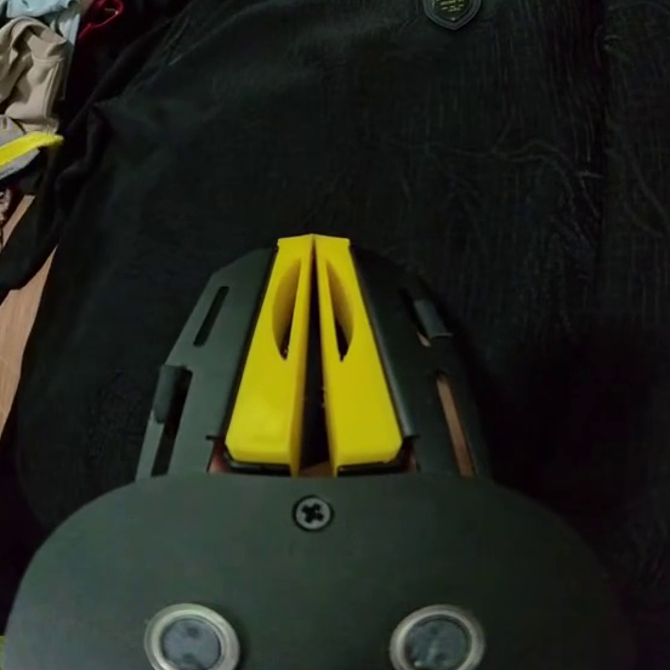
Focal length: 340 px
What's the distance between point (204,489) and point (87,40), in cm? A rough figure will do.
70cm.
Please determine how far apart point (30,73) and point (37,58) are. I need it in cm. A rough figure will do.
3cm.
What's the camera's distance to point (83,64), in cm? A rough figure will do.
35cm.
